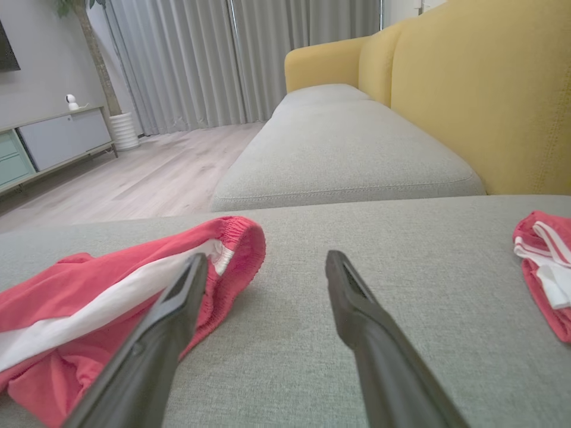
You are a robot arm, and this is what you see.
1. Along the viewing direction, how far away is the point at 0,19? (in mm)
2011mm.
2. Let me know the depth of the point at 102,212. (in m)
1.534m.
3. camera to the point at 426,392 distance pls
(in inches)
2.3in.
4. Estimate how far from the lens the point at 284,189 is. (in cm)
59.3cm.
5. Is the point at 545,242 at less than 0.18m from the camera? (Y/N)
N.
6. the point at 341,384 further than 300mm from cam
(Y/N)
N.
